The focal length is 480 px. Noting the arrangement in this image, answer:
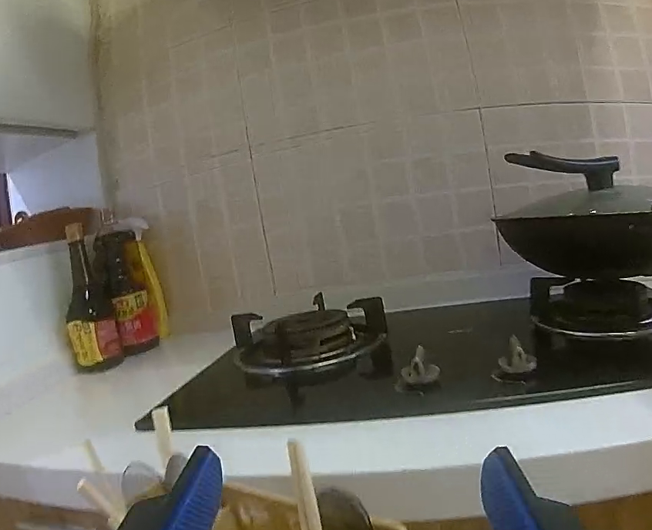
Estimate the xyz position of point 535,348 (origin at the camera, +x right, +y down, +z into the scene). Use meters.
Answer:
(0.243, 0.092, 0.508)

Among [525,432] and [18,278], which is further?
[18,278]

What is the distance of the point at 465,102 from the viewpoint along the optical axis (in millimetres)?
838

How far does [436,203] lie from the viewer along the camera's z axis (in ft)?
2.869

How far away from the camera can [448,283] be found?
87.8 centimetres

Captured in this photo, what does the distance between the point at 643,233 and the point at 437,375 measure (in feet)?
0.915

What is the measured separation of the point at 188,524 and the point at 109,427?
49.0 centimetres

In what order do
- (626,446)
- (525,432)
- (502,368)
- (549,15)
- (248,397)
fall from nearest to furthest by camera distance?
(626,446), (525,432), (502,368), (248,397), (549,15)

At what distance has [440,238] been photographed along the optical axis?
0.880m

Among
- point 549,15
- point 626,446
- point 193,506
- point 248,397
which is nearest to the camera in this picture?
point 193,506

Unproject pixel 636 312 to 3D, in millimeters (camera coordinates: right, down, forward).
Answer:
(395, 47, 510)

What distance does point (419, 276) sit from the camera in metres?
0.898

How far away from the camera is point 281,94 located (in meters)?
0.910

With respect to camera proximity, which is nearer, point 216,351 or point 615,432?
point 615,432

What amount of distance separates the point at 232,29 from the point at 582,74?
0.708 meters

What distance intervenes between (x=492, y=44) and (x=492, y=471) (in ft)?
2.958

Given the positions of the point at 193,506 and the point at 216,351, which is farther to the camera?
the point at 216,351

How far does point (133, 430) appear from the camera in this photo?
479mm

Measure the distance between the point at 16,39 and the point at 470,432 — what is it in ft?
3.356

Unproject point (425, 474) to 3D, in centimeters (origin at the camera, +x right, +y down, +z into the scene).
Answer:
(7.2, 15.0, 31.5)

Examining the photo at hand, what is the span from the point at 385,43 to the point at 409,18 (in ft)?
0.237

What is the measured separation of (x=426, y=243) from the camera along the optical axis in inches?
34.94

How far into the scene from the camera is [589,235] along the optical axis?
0.472 metres
